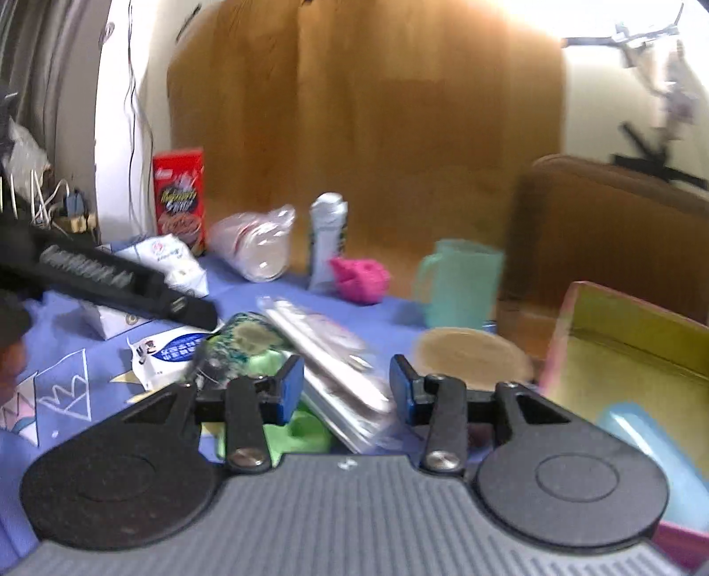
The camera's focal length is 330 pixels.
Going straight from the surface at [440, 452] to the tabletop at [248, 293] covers 39 cm.
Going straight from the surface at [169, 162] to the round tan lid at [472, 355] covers 51 cm.
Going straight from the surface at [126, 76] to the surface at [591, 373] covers 106 cm.
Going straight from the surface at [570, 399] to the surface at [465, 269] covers 18 cm.
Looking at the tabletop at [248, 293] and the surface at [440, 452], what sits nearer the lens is the surface at [440, 452].
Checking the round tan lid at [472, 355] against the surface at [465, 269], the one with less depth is the round tan lid at [472, 355].
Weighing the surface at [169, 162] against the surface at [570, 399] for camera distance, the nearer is the surface at [570, 399].
